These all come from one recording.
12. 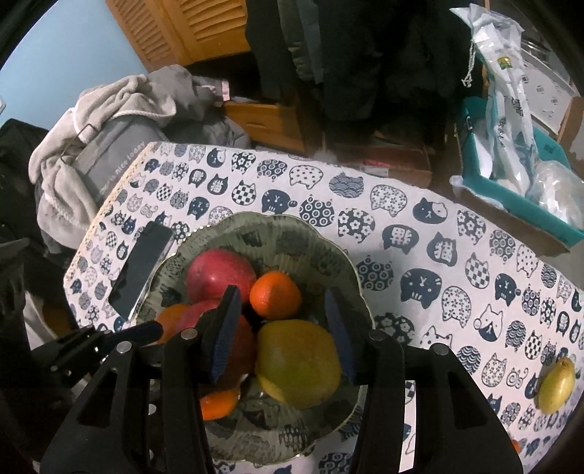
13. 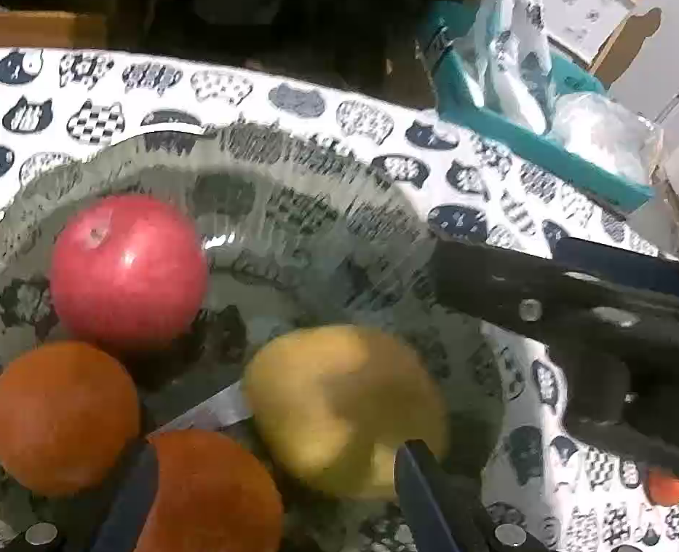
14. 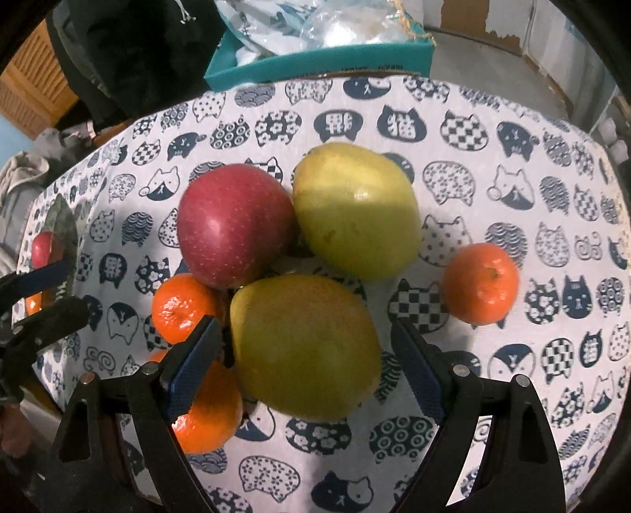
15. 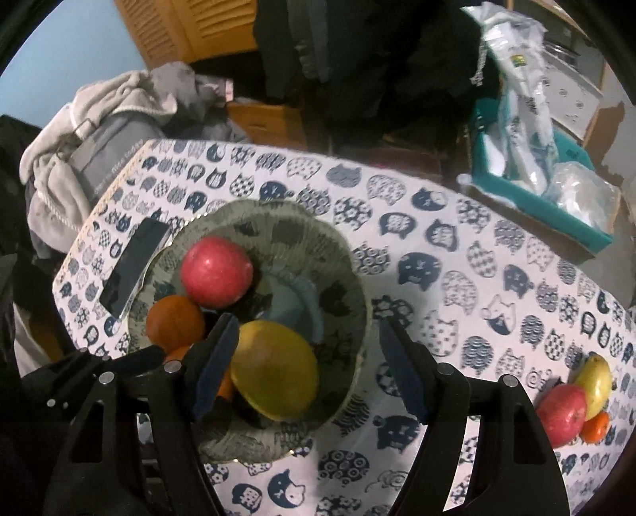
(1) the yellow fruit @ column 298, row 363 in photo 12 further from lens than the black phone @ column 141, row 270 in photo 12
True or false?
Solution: false
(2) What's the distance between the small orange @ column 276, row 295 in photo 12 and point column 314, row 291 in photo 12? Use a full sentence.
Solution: The real-world distance between the small orange @ column 276, row 295 in photo 12 and point column 314, row 291 in photo 12 is approximately 5.2 centimetres.
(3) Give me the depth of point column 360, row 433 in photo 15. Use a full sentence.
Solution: Looking through the camera, point column 360, row 433 in photo 15 is about 14.9 centimetres away.
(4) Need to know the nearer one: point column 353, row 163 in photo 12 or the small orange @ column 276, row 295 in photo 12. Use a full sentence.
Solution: Depth-wise, of point column 353, row 163 in photo 12 and the small orange @ column 276, row 295 in photo 12, the nearer is the small orange @ column 276, row 295 in photo 12.
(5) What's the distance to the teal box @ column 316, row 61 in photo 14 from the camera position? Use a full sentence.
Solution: The depth at the teal box @ column 316, row 61 in photo 14 is 26.3 centimetres.
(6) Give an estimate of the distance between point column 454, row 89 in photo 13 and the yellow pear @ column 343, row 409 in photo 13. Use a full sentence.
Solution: The estimated distance from the yellow pear @ column 343, row 409 in photo 13 to point column 454, row 89 in photo 13 is 42.3 centimetres.
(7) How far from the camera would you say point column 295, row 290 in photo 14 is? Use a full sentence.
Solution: From where the picture was taken, point column 295, row 290 in photo 14 is about 10.3 centimetres away.
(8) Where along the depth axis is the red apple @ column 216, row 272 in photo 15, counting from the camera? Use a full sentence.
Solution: The estimated depth of the red apple @ column 216, row 272 in photo 15 from the camera is 20.7 centimetres.
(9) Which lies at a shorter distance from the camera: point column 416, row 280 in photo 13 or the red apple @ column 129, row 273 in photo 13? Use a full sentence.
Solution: From the camera's viewpoint, the closer of point column 416, row 280 in photo 13 and the red apple @ column 129, row 273 in photo 13 is the red apple @ column 129, row 273 in photo 13.
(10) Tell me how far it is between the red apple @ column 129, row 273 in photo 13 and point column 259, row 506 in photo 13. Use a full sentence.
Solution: The direct distance between the red apple @ column 129, row 273 in photo 13 and point column 259, row 506 in photo 13 works out to 10.1 centimetres.
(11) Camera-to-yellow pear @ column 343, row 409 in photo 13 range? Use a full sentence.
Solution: The camera is separated from the yellow pear @ column 343, row 409 in photo 13 by 15.8 centimetres.
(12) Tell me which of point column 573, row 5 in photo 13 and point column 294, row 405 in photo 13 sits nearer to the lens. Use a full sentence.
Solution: The nearer to the camera, of point column 573, row 5 in photo 13 and point column 294, row 405 in photo 13, is point column 294, row 405 in photo 13.
